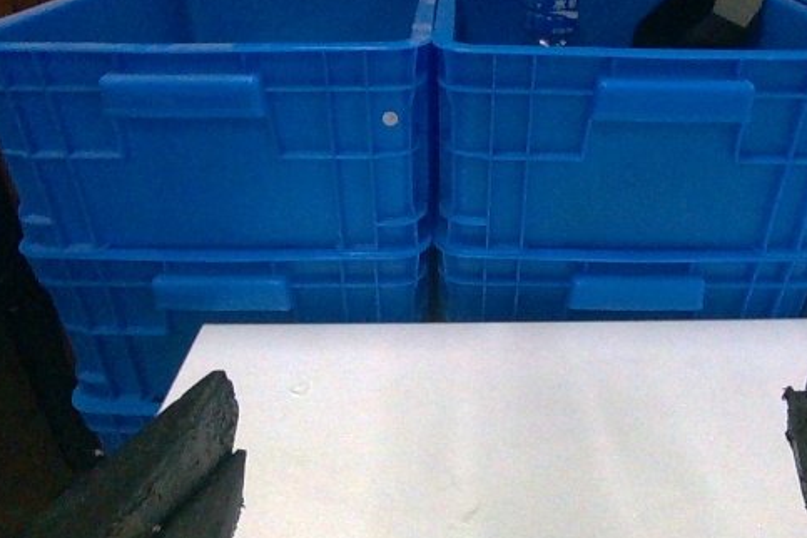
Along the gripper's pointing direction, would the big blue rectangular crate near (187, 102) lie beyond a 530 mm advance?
no
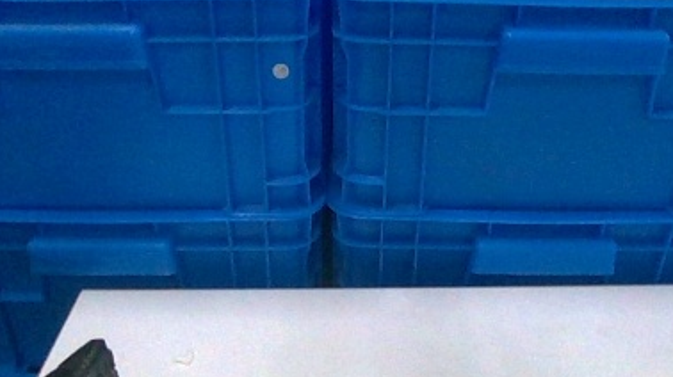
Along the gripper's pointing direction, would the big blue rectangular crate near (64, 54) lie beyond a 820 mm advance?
no
